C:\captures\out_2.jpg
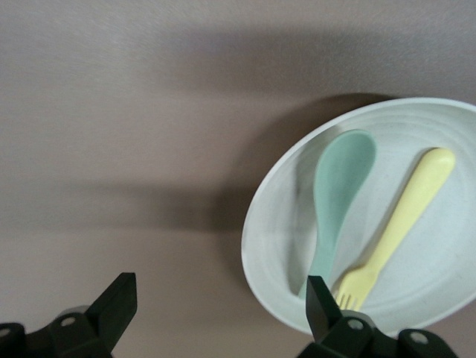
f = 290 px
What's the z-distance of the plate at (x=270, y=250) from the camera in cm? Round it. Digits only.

23

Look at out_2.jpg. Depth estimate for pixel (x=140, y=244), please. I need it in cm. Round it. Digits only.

23

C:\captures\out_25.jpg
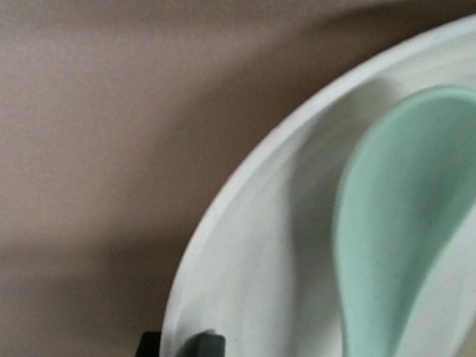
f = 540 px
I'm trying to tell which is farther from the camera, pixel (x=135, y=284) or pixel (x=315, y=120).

pixel (x=135, y=284)

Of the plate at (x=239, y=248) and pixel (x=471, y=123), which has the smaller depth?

pixel (x=471, y=123)

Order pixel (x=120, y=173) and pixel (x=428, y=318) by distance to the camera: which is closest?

pixel (x=120, y=173)

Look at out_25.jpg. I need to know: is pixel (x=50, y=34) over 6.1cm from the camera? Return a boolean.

True

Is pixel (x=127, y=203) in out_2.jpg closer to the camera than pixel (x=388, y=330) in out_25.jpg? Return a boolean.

False

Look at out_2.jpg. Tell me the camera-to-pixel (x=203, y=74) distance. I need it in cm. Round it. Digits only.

18

